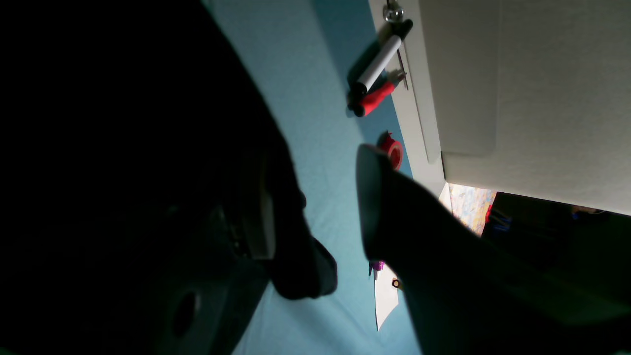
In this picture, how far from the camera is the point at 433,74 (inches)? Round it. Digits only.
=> 17
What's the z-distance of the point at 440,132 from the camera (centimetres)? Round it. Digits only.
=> 51
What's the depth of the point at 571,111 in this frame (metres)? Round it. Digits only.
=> 0.35
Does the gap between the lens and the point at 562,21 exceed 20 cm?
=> yes
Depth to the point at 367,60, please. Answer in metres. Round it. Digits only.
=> 0.31
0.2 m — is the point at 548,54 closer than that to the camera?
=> no
